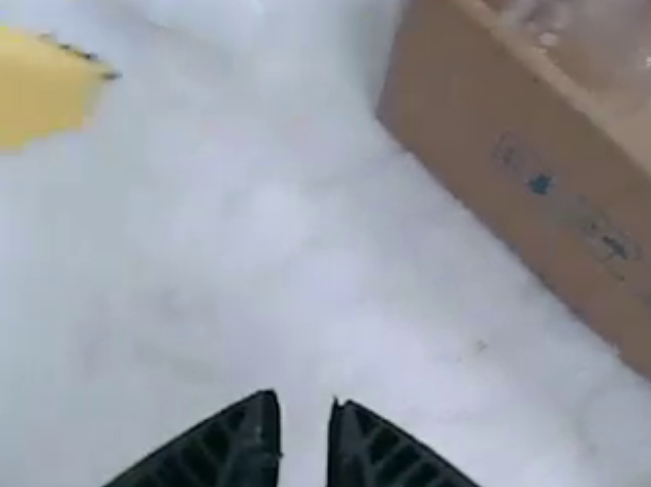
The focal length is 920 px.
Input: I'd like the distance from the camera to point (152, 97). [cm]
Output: Maybe 25.0 centimeters.
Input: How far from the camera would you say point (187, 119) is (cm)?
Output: It's about 24.7 centimeters away.
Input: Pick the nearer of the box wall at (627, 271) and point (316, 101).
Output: The box wall at (627, 271).
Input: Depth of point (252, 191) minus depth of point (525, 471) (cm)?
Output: by 3.2 centimeters
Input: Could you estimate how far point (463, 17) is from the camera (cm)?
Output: Its depth is about 20.0 centimeters.
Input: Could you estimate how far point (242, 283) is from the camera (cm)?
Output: 22.3 centimeters.
